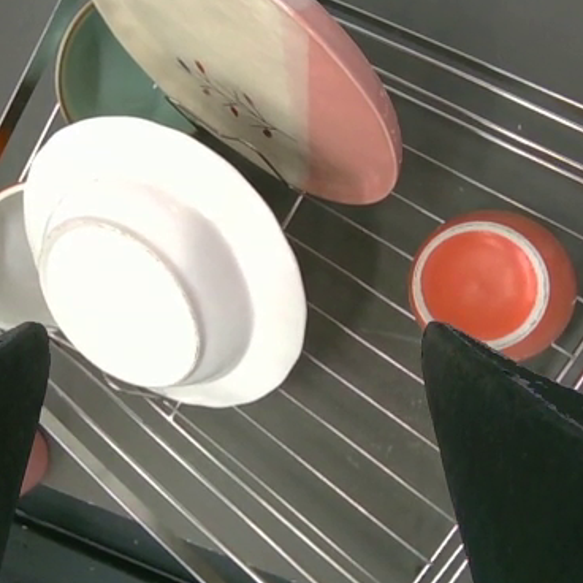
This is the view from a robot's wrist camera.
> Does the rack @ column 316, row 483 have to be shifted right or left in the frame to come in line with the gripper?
left
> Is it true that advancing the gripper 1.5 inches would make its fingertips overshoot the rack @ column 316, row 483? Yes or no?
no
